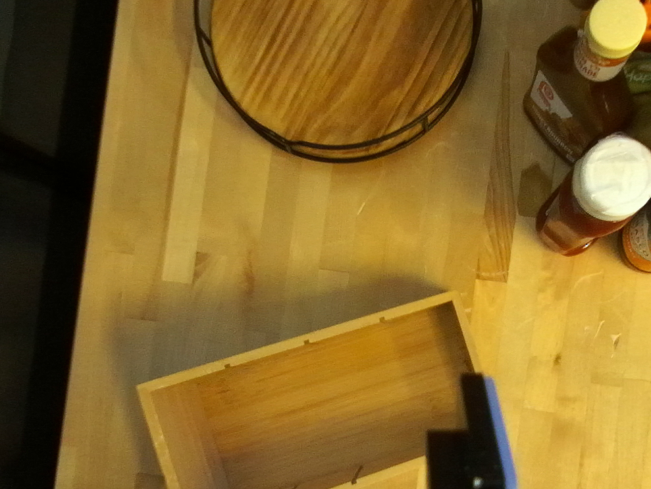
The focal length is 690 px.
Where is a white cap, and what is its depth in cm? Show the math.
Pixel: (615, 169)
Opposite edges: (583, 208), (647, 148)
Span in the image = √((647 − 583)² + (208 − 148)²) = 88 px
True span ≈ 5.8 cm
Distance from the camera = focal length × true span / span in the image = 690 × 5.8 / 88 = 45.5 cm
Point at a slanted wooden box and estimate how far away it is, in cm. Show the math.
Pixel: (286, 423)
Opposite edges: (160, 467), (473, 370)
Span in the image = √((473 − 160)² + (467 − 370)²) = 328 px
True span ≈ 26.9 cm
Distance from the camera = focal length × true span / span in the image = 690 × 26.9 / 328 = 56.6 cm
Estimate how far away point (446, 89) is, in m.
0.60
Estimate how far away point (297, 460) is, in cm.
61.3
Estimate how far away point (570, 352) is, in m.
0.61
